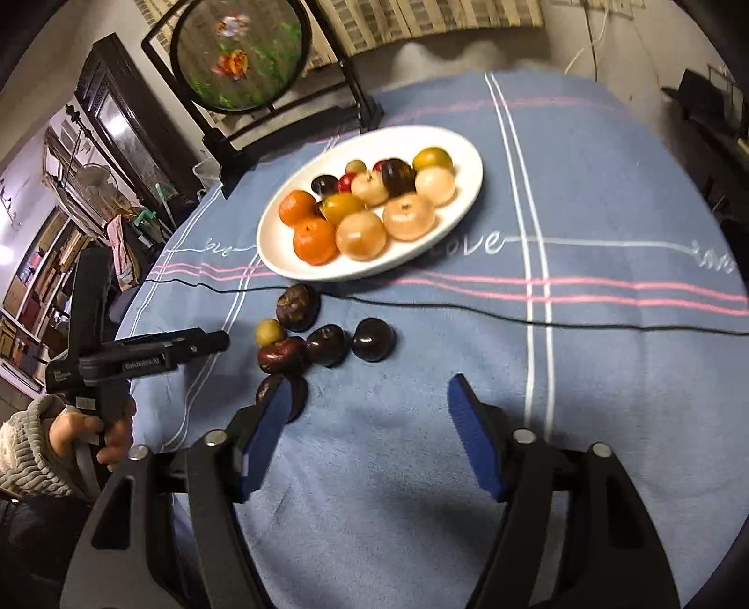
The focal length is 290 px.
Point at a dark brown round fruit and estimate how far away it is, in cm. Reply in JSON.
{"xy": [297, 307], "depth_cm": 24.1}
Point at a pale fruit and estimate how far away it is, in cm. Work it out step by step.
Location: (360, 235)
Endpoints: (346, 255), (377, 216)
Apparent size = sqrt((377 - 346)^2 + (255 - 216)^2) = 50 px
Real size: about 4.3 cm
Distance = focal length * real size / apparent size = 290 * 4.3 / 50 = 24.9 cm
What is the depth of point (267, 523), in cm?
15.8
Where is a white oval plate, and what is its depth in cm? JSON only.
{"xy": [404, 142], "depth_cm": 32.7}
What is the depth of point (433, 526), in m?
0.128
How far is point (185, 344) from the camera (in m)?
0.189
